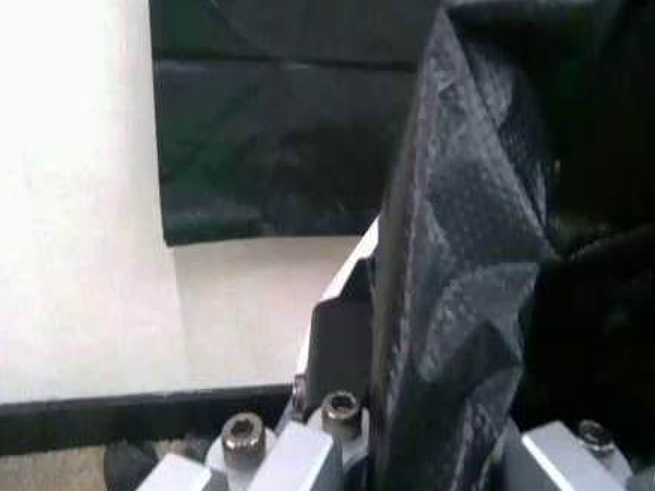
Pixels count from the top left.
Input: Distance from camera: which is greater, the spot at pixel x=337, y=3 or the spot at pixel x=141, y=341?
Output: spot at pixel x=141, y=341
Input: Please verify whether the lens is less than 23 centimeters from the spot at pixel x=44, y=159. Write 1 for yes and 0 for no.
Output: 0
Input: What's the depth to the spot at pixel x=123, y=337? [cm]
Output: 49.8
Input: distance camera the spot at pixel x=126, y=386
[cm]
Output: 52.2
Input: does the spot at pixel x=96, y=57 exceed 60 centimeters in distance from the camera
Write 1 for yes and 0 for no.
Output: 0
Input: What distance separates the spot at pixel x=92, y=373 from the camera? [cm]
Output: 50.7
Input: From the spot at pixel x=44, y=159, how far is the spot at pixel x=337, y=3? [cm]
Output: 25.7
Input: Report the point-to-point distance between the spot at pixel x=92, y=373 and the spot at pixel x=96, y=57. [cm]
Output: 24.8
